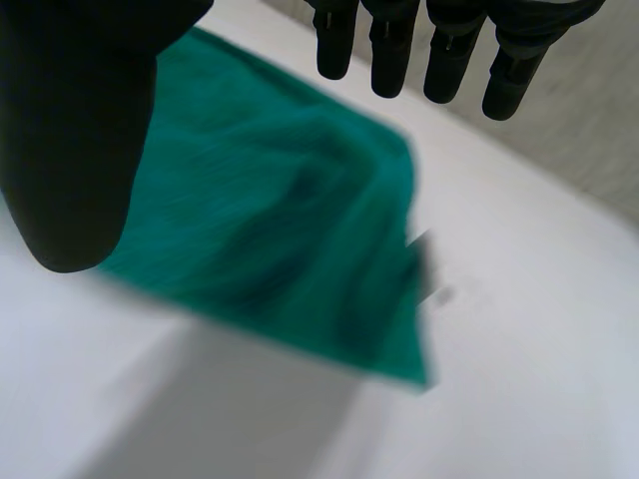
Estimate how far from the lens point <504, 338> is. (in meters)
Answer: Around 0.308 meters.
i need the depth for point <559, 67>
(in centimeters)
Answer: I'd estimate 48.5 centimeters.
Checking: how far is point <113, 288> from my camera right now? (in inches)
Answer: I'd estimate 8.0 inches.
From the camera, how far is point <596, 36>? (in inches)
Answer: Close to 17.9 inches.
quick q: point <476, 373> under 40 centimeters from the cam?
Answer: Yes
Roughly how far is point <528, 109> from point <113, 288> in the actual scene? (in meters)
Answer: Around 0.548 meters.
